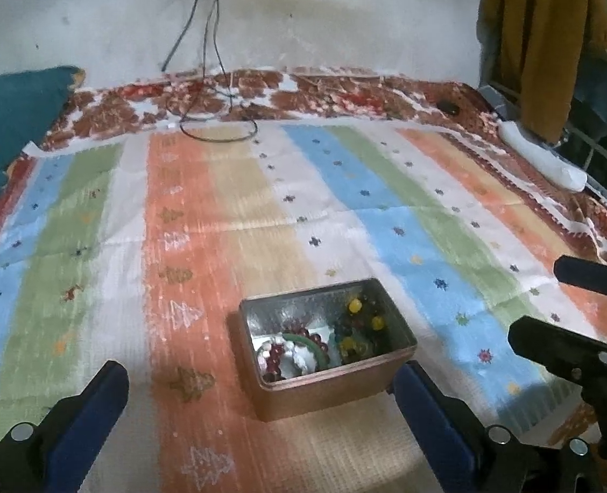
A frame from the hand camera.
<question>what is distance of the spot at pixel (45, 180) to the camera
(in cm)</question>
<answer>52.6 cm</answer>
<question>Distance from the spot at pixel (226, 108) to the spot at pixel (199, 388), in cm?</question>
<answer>78.3 cm</answer>
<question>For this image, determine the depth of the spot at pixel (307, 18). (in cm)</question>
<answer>95.7 cm</answer>
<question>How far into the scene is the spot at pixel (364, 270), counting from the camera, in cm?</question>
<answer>42.8 cm</answer>
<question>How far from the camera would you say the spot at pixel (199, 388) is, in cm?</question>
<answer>26.9 cm</answer>
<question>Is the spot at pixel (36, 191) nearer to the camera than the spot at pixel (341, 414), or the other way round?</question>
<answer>the spot at pixel (341, 414)</answer>
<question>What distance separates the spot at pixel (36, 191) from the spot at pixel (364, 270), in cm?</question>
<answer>62.3 cm</answer>
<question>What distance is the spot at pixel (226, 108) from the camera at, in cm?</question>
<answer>84.9 cm</answer>
